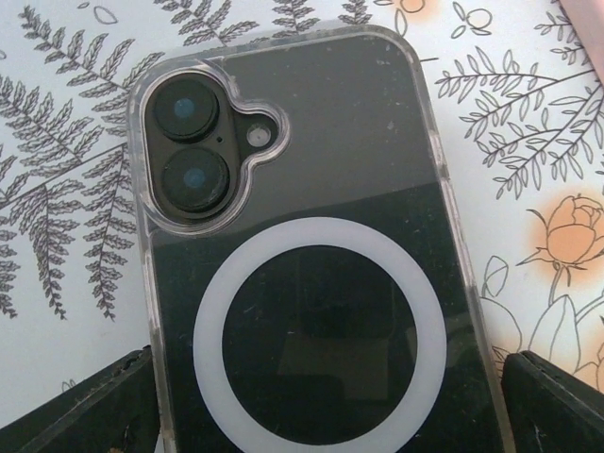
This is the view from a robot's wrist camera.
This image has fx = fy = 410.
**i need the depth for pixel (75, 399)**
7.1cm.

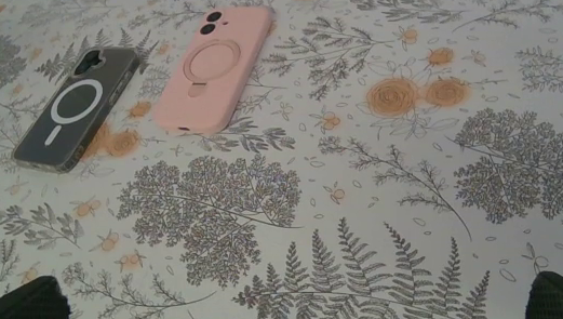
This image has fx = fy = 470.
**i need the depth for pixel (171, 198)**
37.0cm.

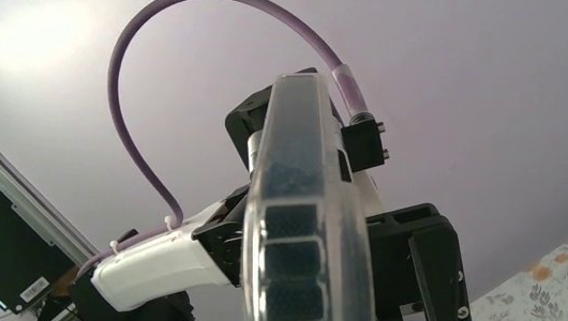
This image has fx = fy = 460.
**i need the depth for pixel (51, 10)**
74.3cm.

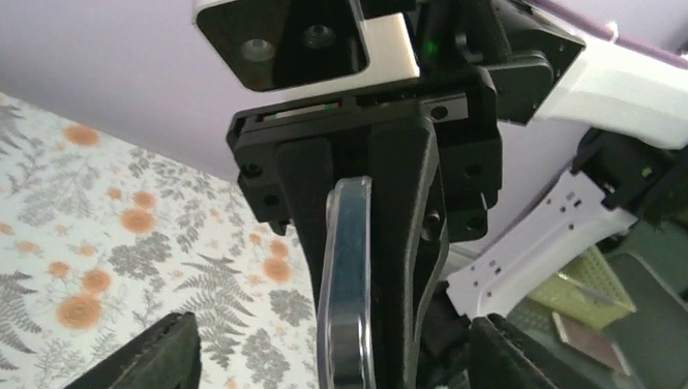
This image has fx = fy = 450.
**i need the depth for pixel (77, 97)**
67.5cm.

